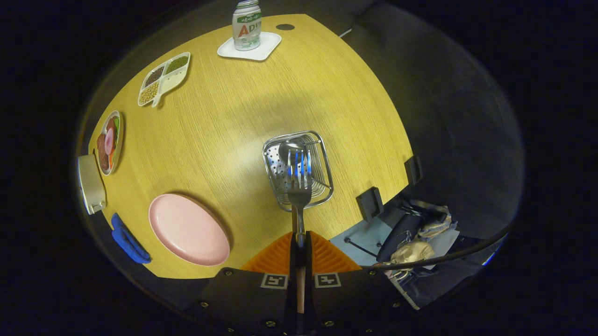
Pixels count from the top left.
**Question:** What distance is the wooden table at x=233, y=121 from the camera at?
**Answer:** 249 mm

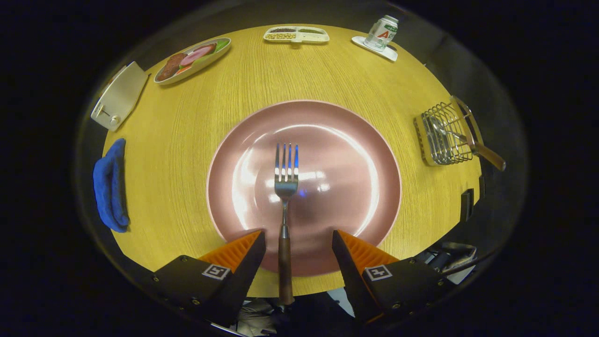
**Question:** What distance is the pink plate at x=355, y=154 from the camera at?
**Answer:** 170 mm

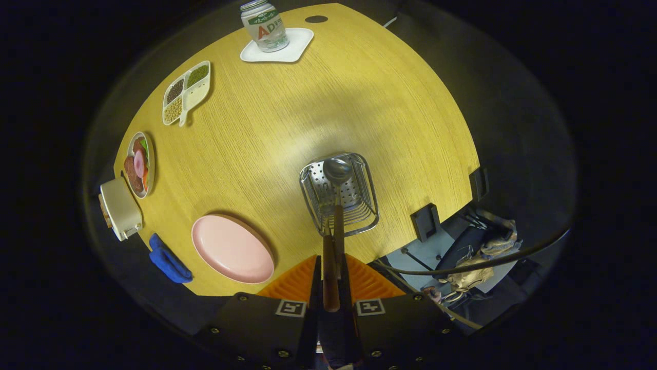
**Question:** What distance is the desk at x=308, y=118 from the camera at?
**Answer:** 254 mm

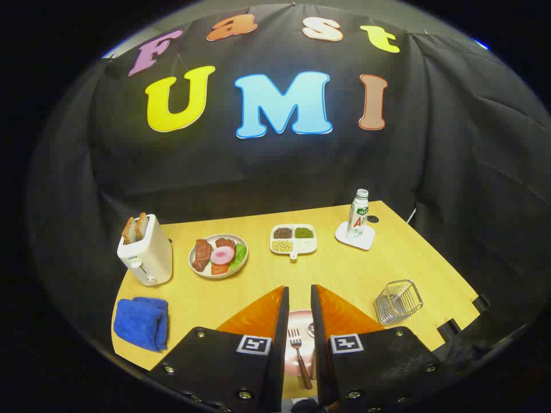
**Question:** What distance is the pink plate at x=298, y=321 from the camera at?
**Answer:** 339 mm

